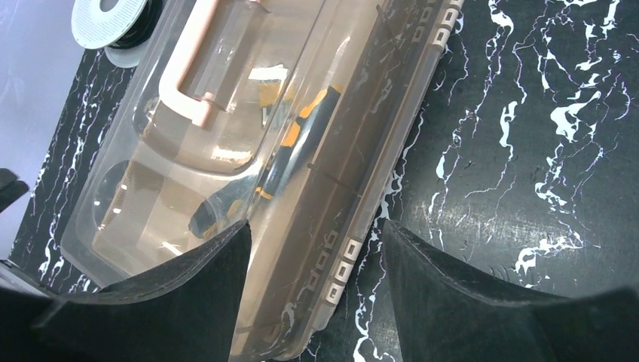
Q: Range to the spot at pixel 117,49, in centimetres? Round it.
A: 64
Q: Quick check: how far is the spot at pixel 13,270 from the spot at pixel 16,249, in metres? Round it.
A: 0.04
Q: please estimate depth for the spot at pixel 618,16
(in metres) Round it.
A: 0.33
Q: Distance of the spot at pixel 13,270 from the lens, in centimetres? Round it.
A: 63
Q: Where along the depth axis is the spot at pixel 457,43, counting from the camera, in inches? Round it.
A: 15
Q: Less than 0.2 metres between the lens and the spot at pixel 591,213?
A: no
